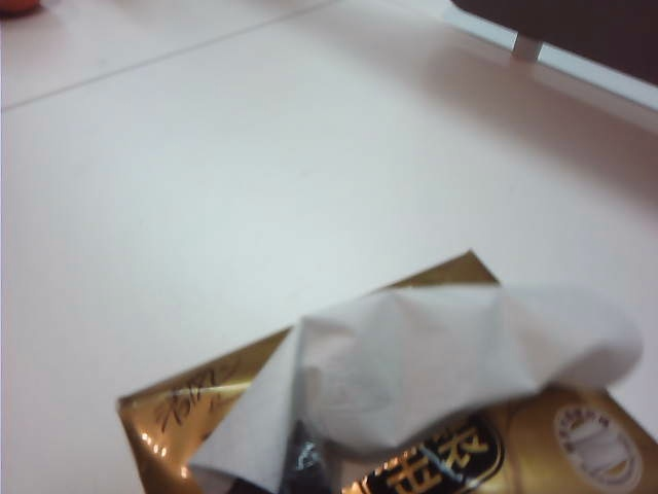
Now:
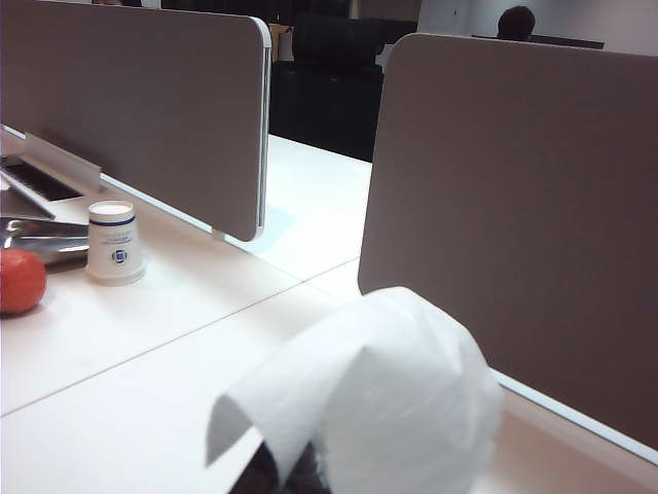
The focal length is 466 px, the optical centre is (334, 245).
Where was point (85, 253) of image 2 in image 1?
out of view
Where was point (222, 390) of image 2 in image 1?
[267, 96]
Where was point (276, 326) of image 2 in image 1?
[332, 36]
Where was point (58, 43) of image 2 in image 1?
out of view
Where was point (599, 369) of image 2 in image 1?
out of view
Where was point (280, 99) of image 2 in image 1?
out of view
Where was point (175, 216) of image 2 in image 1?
out of view
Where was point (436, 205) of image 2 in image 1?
out of view
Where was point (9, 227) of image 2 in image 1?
out of view
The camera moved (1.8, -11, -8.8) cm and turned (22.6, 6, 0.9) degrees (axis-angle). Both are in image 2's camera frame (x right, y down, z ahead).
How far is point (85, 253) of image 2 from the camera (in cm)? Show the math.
Same point in image 1: out of view, so can't triangulate
Depth by eye ≈ 64.8 cm
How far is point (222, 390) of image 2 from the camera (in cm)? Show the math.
Same point in image 1: (267, 96)
Lens distortion: small
Without the rotation = (267, 96) rotated by (-22.6, -6, -0.9) degrees = (219, 285)
Disparity in y = 285 − 390 = -105 px
Pixels from centre = 285 − 245 = 40 px
Depth = (focal length × move down − pixels from centre × move ahead) / disparity = (466 × (-11) − 40 × (-8.8)) / (-105) = (-5126 − (-352)) / (-105) = -4774 / (-105) = 45.5 cm
